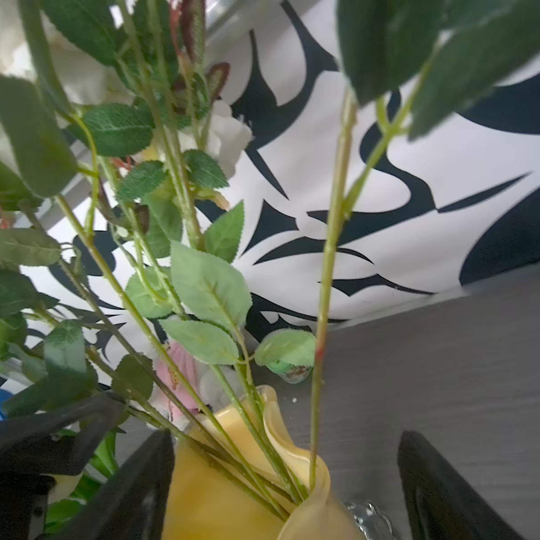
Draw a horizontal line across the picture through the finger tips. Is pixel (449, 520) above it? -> No.
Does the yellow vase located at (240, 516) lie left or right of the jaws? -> Left.
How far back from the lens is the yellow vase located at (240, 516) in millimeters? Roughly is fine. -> Roughly 235 mm.
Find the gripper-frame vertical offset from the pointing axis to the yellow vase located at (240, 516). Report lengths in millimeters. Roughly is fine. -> Down: 176 mm.
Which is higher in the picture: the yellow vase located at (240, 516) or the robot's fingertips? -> The robot's fingertips.
